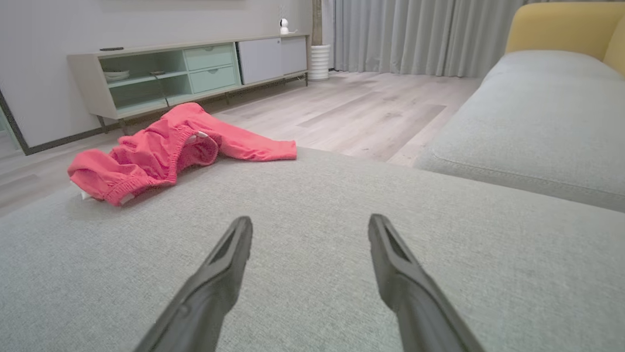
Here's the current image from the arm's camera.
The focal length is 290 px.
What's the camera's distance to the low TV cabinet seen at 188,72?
I'd say 80.9 inches.

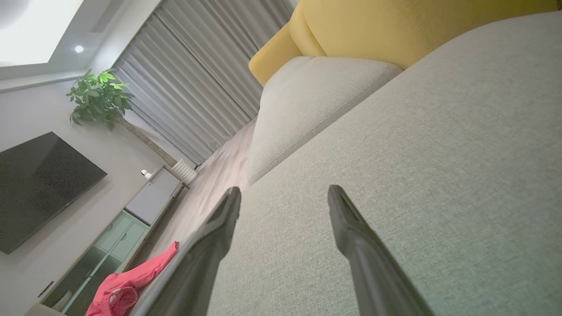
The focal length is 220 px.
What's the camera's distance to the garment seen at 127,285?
I'd say 19.0 inches.

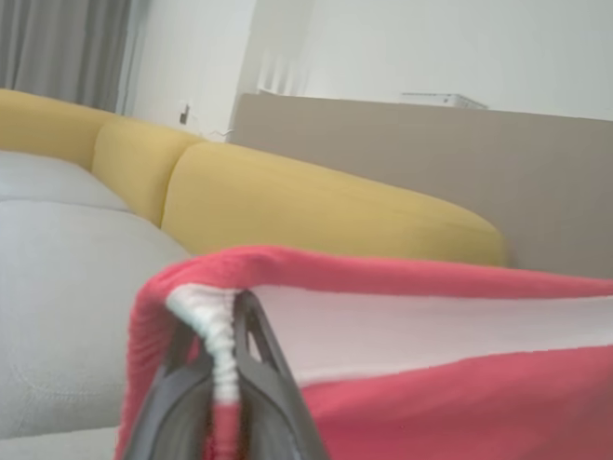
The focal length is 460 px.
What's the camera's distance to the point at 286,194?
I'd say 44.0 inches.

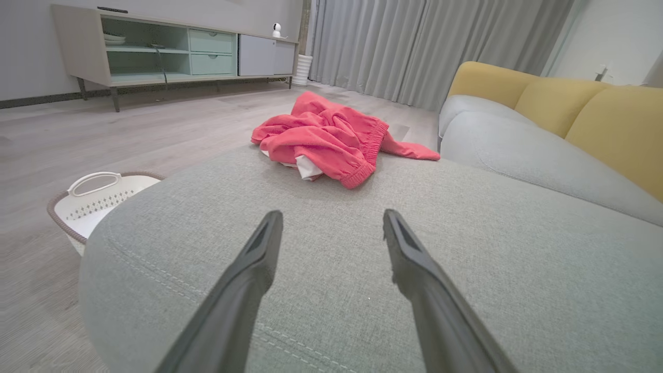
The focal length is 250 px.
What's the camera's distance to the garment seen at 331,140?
I'd say 12.3 inches.

